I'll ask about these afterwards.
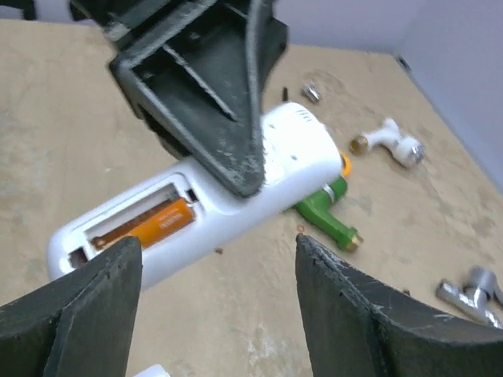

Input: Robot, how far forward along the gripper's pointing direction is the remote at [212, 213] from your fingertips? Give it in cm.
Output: 3.3 cm
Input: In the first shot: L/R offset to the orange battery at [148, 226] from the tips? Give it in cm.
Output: left: 3.1 cm
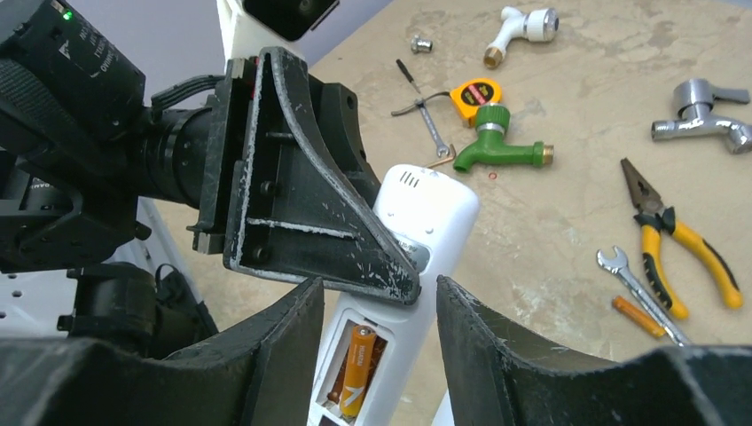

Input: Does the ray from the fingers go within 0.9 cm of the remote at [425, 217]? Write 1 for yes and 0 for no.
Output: 0
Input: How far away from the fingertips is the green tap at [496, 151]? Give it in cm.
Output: 32.0 cm
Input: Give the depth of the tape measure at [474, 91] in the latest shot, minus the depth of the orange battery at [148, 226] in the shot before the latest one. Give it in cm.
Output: 28.9 cm
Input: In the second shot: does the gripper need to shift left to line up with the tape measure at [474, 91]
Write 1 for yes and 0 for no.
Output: 0
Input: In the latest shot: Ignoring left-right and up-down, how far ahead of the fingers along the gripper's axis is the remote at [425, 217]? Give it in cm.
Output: 2.8 cm
